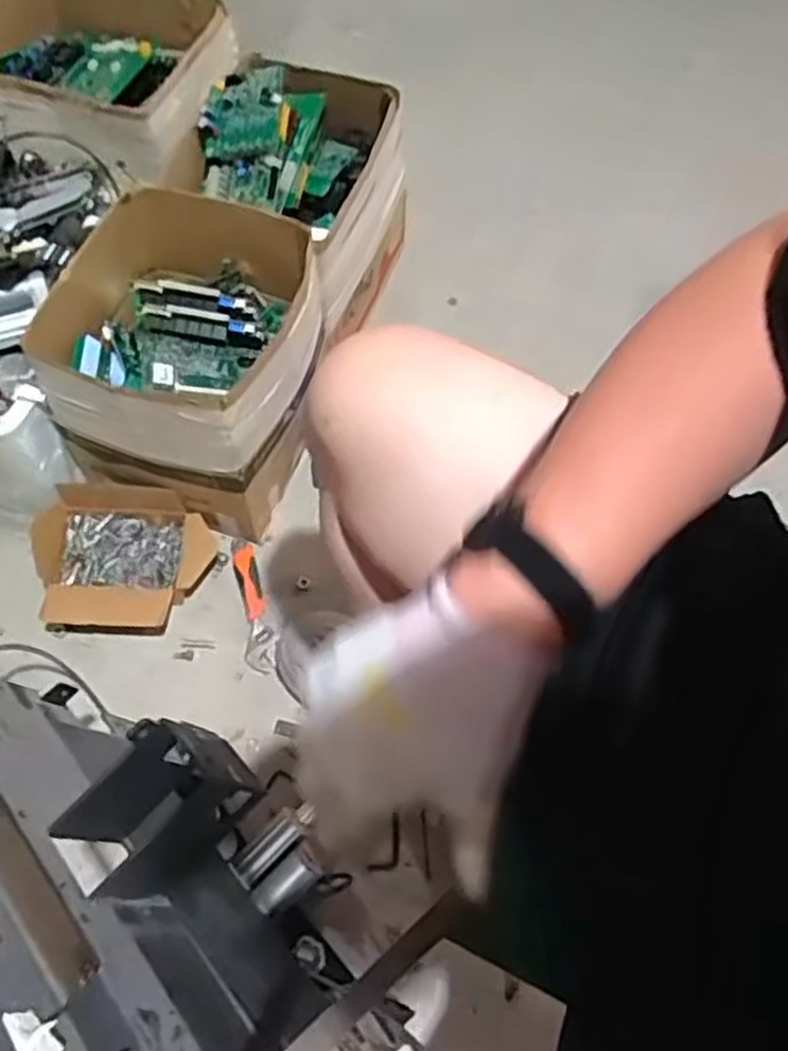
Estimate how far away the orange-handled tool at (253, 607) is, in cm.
101.0
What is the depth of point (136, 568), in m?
0.969
